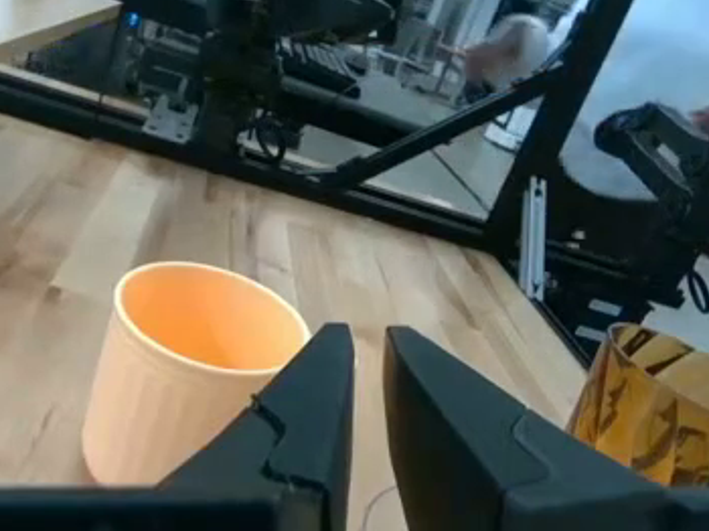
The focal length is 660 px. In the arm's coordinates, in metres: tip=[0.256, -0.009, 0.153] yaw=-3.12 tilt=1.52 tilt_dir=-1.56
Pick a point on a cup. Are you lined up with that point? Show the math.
Cup: at (675, 416)
Spot straight below the gripper: below the picture
Error right in the picture ≈ 0.213 m
Error up in the picture ≈ 0.174 m
Picture right, in the arm's axes = (cos(yaw), sin(yaw)) = (cos(-3.12), sin(-3.12)) = (-1.000, -0.022)
Picture up, in the arm's axes = (-sin(yaw), cos(yaw)) = (0.022, -1.000)
Move = error right * picture right + error up * picture up = 0.213 * (-1.000, -0.022) + 0.174 * (0.022, -1.000) = (-0.209, -0.179) m
Target = tip + move = (0.256, -0.009) + (-0.209, -0.179) = (0.047, -0.188) m
Distance to move = sqrt((-0.209)^2 + (-0.179)^2) = 0.275 m
Lined up (within 0.02 m)? 0.275 >= 0.02, so no
